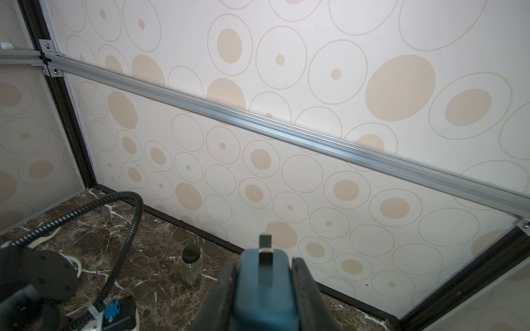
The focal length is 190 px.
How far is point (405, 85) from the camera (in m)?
0.328
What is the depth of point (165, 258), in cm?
55.2
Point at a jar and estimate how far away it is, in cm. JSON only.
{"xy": [192, 258], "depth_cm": 46.2}
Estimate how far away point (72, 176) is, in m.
0.693
